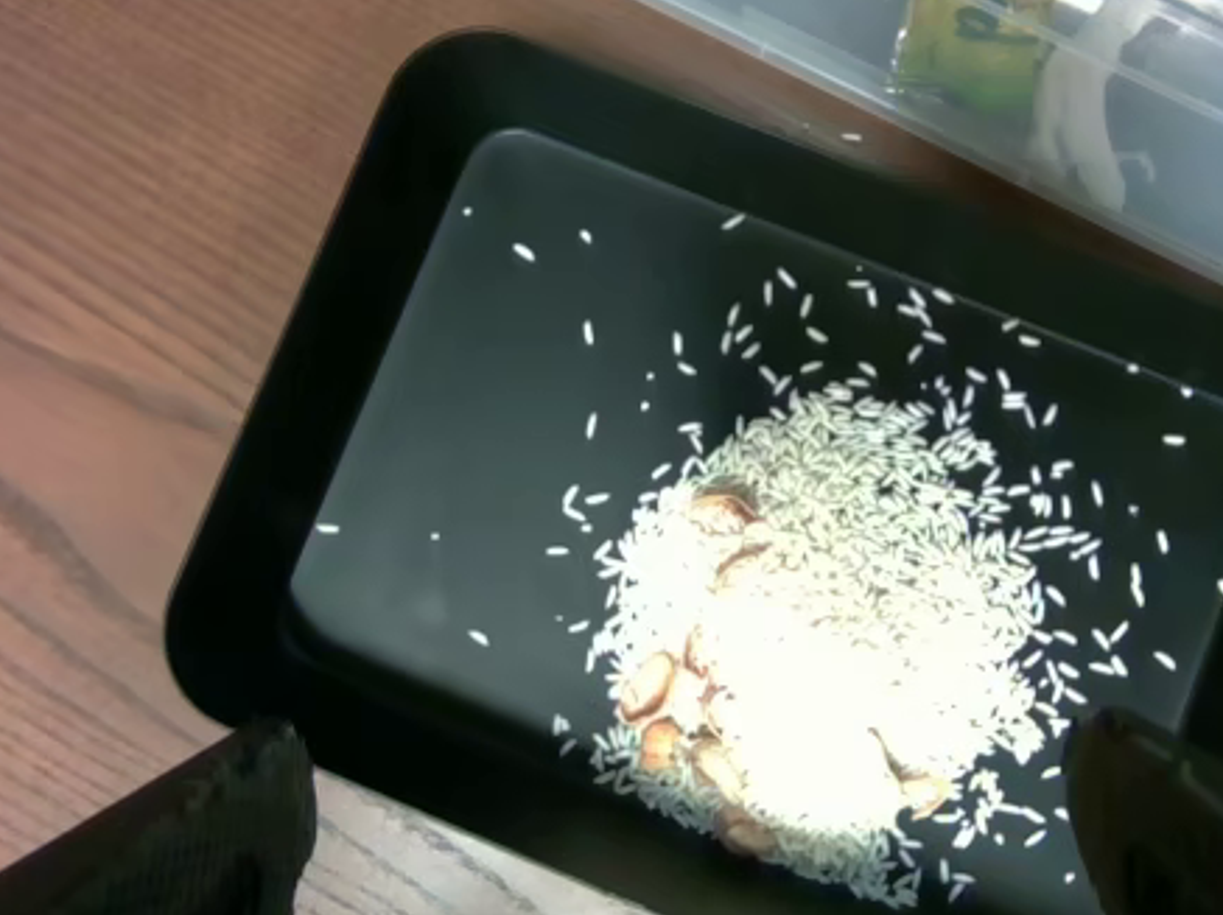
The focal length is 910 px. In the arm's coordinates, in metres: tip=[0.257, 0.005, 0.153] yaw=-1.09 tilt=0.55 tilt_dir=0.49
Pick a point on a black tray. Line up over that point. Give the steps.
Black tray: pixel (429, 454)
Where the gripper would land: (678, 613)
Error right in the picture: about -0.073 m
Error up in the picture: about 0.045 m
Picture right, in the arm's axes = (cos(yaw), sin(yaw)) = (cos(-1.09), sin(-1.09)) = (0.462, -0.887)
Picture up, in the arm's axes = (-sin(yaw), cos(yaw)) = (0.887, 0.462)
Move = error right * picture right + error up * picture up = -0.073 * (0.462, -0.887) + 0.045 * (0.887, 0.462) = (0.006, 0.086) m
Target = tip + move = (0.257, 0.005) + (0.006, 0.086) = (0.263, 0.091) m
Distance to move = sqrt(0.006^2 + 0.086^2) = 0.086 m
Lined up to begin with (within 0.02 m)? 0.086 >= 0.02, so no
